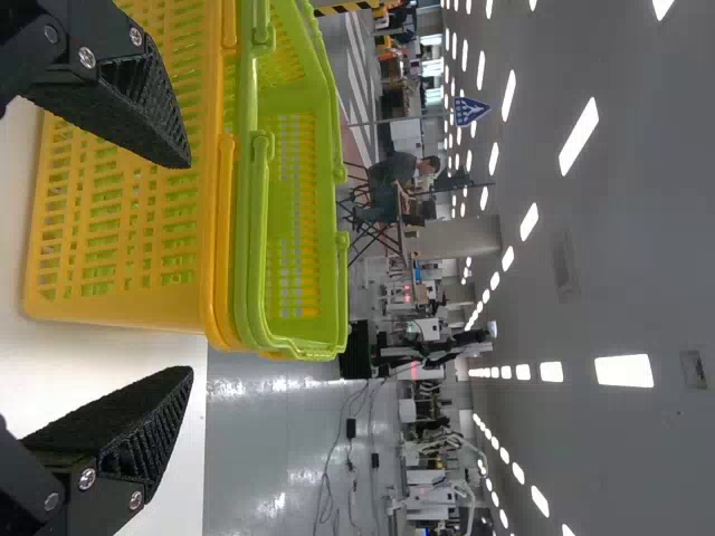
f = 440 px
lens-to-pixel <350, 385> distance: 4.83 metres
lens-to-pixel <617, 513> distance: 4.36 metres
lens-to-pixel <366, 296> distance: 6.47 metres
